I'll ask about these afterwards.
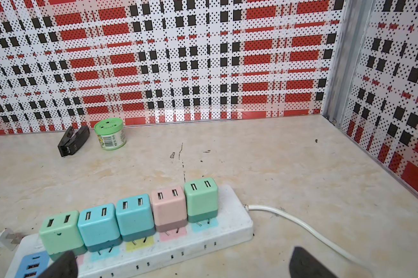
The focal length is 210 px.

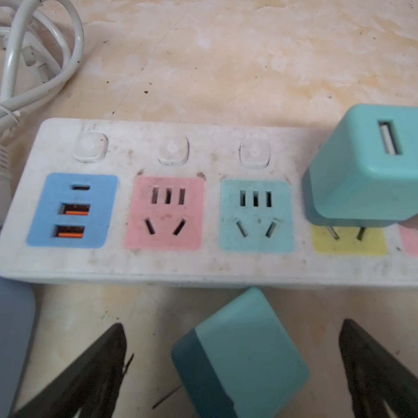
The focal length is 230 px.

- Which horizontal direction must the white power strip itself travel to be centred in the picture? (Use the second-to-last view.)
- Right.
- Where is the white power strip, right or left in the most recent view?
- Left.
